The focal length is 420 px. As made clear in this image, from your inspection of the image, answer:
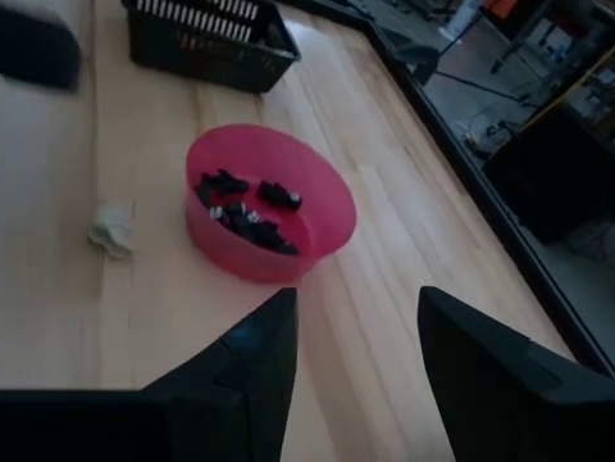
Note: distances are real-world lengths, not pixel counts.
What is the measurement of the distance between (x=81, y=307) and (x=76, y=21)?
11.02 inches

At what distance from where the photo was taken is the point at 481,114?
3027 mm

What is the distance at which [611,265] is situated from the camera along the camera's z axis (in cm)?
237.0

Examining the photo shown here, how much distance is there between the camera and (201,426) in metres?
0.045

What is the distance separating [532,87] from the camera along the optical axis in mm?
3654

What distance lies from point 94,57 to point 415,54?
0.462m

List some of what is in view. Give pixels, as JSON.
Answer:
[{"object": "pink bowl", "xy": [319, 244]}]

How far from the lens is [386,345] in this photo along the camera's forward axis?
29.3 cm

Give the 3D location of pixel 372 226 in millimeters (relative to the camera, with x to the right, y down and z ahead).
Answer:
(58, -4, 370)

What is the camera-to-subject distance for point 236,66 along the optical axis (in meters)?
0.386

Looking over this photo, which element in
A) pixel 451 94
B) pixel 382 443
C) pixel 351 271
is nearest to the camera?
pixel 382 443

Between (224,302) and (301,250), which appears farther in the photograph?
(301,250)

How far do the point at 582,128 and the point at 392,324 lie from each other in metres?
2.189

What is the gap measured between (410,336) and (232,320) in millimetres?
135

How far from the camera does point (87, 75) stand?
1.091ft

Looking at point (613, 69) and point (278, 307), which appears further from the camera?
point (613, 69)

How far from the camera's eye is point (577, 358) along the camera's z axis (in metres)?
0.378

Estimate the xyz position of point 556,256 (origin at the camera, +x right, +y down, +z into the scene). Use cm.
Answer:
(132.4, 13.3, 217.7)
